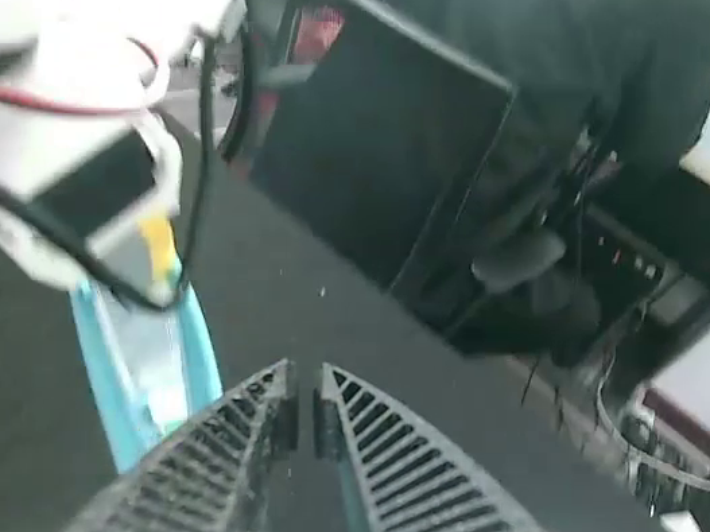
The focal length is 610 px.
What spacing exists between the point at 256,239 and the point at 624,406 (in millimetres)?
1301

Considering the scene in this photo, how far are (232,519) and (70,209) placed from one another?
0.355 ft

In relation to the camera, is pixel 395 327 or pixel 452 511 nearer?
pixel 452 511

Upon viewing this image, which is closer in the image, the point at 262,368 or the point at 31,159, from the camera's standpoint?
the point at 31,159

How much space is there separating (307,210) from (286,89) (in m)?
0.161

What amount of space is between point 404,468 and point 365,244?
2.366 feet

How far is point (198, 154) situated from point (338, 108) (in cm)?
21.8

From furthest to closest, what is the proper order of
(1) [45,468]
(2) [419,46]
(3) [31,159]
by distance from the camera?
(2) [419,46] → (1) [45,468] → (3) [31,159]

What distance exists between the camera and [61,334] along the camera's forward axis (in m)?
0.400

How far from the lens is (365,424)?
11.3cm

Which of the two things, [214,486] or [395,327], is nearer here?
[214,486]

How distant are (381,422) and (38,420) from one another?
316 mm

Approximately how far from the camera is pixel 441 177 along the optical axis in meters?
0.716

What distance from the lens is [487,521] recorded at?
0.284 ft

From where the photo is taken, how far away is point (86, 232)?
169mm

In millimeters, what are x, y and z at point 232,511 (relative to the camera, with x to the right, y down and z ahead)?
(-18, 36, 89)

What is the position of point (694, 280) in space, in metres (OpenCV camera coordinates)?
(0.734, 0.032, 1.336)

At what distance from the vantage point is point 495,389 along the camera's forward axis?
50.3cm

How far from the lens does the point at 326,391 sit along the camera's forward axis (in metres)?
0.126

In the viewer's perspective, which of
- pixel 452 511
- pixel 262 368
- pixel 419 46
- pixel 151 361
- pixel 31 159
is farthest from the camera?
pixel 419 46

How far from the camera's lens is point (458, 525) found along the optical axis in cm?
8.6

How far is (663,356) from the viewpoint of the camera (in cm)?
144.0

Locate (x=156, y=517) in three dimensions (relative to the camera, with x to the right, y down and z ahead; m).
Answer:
(-0.028, 0.035, 0.085)
